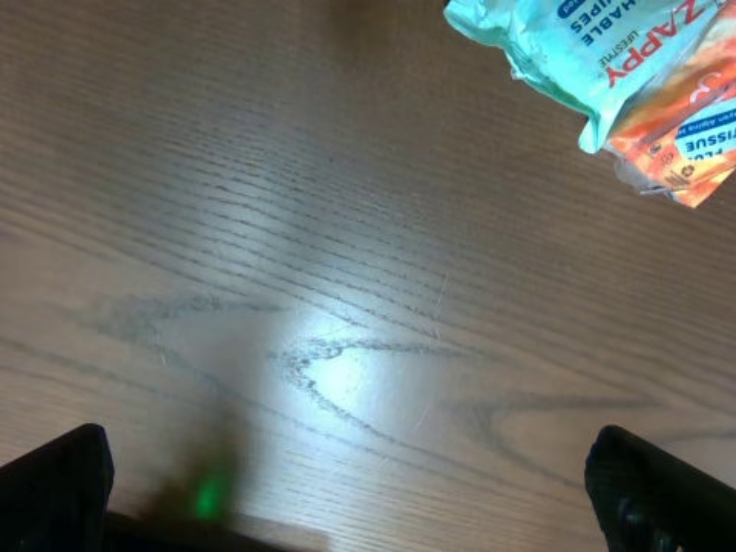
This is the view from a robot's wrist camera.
**Question:** From the camera's viewpoint, should the teal packet near <586, 46> be moved left or right to close the sideways gap to the orange packet near <699, 123>?
**Answer:** right

**Question:** Would the teal packet near <586, 46> survive a crop that discards everything to the right of the gripper?
**Answer:** no

